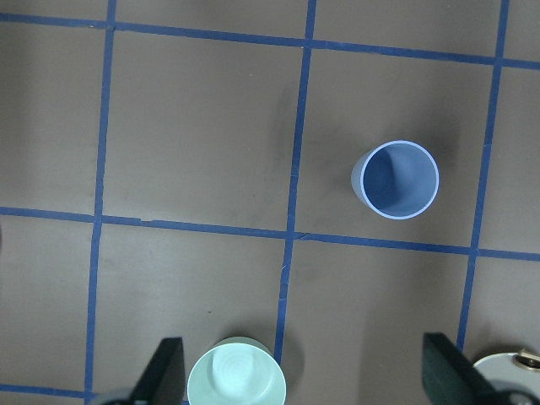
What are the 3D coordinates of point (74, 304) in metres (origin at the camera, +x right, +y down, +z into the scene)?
(-0.255, 0.131, 0.506)

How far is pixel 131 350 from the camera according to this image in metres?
0.512

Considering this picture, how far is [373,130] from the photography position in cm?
48.6

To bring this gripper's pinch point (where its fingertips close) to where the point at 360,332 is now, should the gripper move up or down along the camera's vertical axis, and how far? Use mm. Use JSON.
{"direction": "down", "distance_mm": 111}

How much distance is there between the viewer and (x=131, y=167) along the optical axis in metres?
0.490

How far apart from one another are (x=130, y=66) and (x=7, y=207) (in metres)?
0.238

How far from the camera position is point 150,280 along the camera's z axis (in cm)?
50.3

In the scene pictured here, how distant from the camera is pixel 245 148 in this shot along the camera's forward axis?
19.20 inches

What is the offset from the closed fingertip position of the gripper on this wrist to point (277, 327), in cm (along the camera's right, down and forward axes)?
(-0.5, 10.5, 34.8)

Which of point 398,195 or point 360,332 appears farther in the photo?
point 360,332

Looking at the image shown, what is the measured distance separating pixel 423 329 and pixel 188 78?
0.435 m

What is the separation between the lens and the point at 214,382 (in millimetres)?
514

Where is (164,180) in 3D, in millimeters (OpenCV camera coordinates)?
(-135, -27, 492)

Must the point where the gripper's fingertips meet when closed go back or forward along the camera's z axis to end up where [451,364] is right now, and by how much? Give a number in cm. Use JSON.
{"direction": "back", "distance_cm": 3.9}

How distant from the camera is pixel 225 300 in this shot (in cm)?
50.5

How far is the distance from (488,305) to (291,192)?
0.965 feet

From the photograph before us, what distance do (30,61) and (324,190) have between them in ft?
1.295

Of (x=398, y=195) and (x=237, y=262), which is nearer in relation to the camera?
(x=398, y=195)

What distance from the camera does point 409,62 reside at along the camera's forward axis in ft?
1.570

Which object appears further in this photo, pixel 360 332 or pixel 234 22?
pixel 360 332

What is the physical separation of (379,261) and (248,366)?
0.716 feet

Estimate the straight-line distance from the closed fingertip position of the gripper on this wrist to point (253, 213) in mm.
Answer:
340

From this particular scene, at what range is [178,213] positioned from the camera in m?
0.495

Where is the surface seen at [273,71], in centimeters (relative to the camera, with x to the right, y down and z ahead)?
(0.2, -16.0, 47.9)

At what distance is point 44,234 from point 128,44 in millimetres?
261
